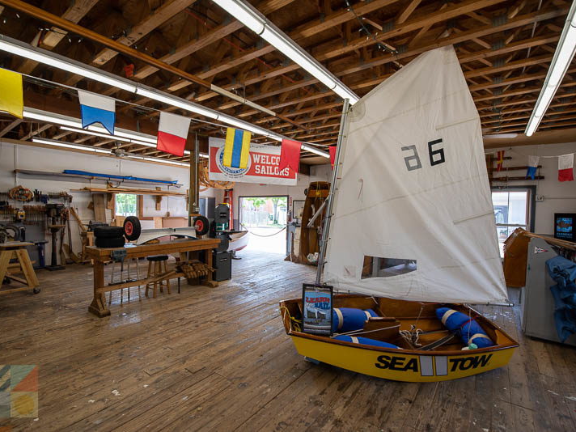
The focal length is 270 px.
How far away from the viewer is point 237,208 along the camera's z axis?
12.9 metres

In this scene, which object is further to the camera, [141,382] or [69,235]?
[69,235]

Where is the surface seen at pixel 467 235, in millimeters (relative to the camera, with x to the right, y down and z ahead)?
(1375, 152, 2074)

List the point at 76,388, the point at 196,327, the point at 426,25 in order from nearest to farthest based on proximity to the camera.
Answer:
the point at 76,388 < the point at 426,25 < the point at 196,327

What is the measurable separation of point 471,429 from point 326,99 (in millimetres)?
5110

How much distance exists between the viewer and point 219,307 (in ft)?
14.5

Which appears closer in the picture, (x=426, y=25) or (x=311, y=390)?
(x=311, y=390)

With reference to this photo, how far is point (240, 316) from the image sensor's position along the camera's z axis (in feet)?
13.3

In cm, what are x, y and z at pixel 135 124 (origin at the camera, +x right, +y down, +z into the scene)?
(-333, -201, 603)

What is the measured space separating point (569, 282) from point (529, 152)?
647 cm

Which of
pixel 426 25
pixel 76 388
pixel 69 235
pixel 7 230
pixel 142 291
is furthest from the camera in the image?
pixel 69 235

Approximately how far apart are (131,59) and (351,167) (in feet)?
11.9

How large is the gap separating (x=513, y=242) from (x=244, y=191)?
31.9ft

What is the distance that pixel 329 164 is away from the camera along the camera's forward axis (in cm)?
1077

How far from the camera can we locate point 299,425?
197 centimetres

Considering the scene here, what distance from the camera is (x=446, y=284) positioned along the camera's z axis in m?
2.11

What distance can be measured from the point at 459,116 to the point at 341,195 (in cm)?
107

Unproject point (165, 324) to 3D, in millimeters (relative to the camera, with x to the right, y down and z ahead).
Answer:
(-1661, 1478, 3744)

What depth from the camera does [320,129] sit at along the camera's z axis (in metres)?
7.27

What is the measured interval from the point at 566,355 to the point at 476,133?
2.87 m

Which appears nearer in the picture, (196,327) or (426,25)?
(426,25)

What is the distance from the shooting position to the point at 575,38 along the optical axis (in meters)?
2.45

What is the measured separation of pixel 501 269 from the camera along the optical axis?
203 centimetres
